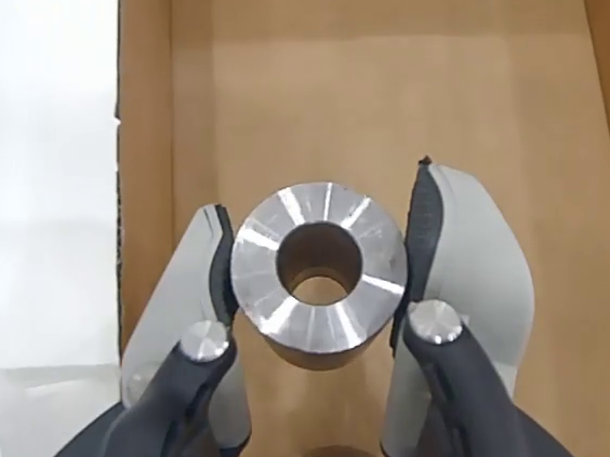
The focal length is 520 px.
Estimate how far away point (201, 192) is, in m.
0.219
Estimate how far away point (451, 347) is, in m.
0.084
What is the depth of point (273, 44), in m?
0.234
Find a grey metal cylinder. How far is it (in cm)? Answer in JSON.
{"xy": [305, 230], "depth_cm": 11.3}
